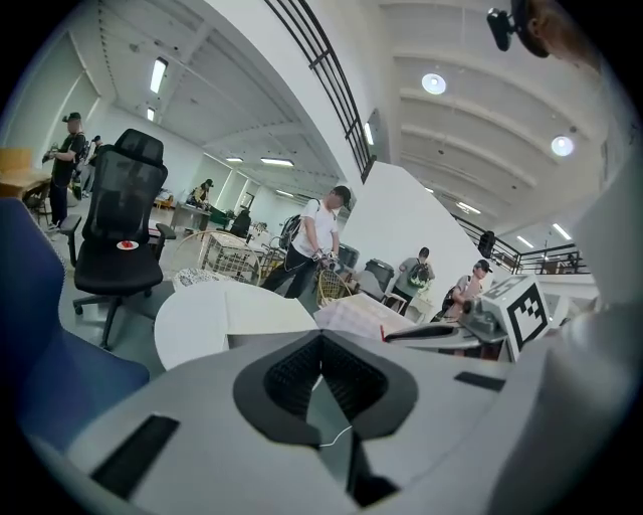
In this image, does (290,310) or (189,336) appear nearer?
(189,336)

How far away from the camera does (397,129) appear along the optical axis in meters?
3.939

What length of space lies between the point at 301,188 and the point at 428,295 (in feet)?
17.037

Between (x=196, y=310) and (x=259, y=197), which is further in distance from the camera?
(x=259, y=197)

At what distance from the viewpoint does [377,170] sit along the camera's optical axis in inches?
147.20

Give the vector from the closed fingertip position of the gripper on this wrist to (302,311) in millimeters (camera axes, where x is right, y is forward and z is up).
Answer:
(-64, 353, -119)

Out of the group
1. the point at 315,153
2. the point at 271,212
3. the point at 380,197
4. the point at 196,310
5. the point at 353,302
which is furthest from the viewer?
the point at 271,212

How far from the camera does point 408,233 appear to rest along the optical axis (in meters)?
3.264

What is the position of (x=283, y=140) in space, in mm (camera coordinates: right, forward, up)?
(-801, 2787, 2538)

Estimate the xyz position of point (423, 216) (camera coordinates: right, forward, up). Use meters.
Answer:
(2.464, 3.178, 0.960)

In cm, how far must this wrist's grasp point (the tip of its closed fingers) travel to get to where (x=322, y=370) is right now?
3.3

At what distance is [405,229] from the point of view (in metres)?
3.299

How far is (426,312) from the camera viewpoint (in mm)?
2772

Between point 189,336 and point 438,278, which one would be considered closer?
point 189,336

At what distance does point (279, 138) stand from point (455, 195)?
7495 mm

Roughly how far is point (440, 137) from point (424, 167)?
184.9 centimetres

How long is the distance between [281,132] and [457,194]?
7.672 metres

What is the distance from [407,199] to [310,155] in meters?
2.541

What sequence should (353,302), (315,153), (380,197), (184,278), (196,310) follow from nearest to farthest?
1. (196,310)
2. (184,278)
3. (353,302)
4. (315,153)
5. (380,197)

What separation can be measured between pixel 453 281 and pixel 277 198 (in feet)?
19.859

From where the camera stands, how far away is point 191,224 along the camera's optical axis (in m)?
2.954

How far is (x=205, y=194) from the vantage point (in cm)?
306.2

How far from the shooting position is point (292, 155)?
11.027ft

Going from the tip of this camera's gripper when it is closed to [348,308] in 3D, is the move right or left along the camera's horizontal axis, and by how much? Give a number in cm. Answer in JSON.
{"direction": "right", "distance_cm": 16.3}

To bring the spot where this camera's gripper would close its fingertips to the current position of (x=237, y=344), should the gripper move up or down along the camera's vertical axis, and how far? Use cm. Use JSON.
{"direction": "down", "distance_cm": 15.2}

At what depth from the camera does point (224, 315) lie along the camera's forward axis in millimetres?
286

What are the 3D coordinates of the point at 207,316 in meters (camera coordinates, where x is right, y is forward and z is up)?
(-0.310, 0.344, -0.163)
